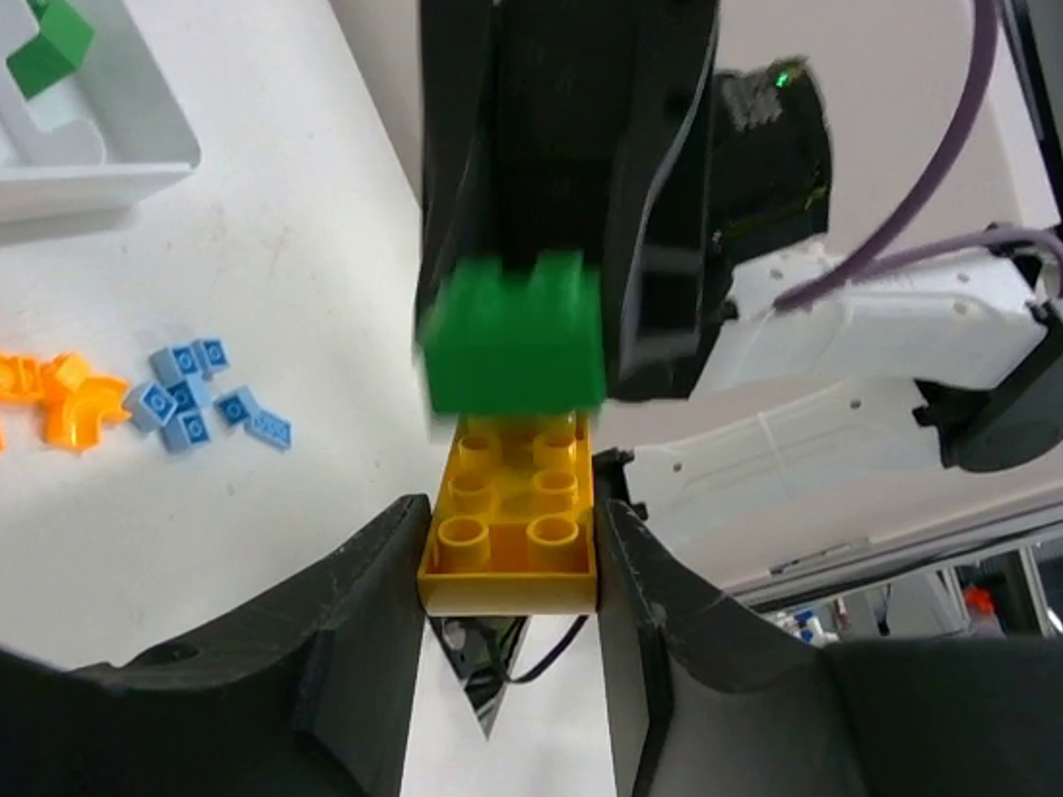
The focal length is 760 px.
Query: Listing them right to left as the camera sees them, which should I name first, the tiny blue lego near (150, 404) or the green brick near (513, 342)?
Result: the green brick
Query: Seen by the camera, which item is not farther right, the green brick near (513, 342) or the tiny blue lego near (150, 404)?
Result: the tiny blue lego
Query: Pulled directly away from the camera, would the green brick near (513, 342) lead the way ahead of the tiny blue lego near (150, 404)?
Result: no
